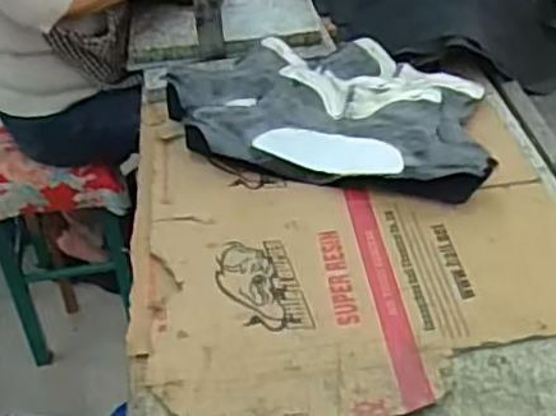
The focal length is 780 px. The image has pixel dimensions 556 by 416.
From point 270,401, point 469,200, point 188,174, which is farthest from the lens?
point 188,174

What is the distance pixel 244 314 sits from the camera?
79.8cm

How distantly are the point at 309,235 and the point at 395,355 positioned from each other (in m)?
0.194

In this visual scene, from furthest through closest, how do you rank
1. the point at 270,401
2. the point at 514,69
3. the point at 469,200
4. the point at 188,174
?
the point at 514,69 → the point at 188,174 → the point at 469,200 → the point at 270,401

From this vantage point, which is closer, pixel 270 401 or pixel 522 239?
pixel 270 401

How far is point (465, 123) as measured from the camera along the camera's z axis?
101.6cm

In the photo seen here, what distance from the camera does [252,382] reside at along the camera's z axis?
733 millimetres

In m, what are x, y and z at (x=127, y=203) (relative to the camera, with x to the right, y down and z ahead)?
(-0.271, -0.008, 1.419)

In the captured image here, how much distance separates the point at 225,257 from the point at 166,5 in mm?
554

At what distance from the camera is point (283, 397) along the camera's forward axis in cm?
71.8

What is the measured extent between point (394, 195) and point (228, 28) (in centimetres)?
48.1

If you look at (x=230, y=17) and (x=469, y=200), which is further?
(x=230, y=17)

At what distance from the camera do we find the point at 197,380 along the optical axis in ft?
2.408

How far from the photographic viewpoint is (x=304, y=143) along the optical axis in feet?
3.238

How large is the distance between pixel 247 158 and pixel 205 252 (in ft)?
0.515

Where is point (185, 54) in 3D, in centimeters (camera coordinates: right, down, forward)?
(-13.7, -22.9, 117.1)

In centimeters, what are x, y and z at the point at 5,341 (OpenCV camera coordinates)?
(-57.6, 28.3, 168.0)

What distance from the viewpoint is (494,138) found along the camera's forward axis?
99.9 cm

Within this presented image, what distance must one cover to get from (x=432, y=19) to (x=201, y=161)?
0.401 meters

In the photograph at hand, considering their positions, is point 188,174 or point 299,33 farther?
point 299,33

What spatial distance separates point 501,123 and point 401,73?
0.507ft

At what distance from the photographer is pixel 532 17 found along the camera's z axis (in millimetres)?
1148

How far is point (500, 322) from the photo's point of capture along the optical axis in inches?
30.08
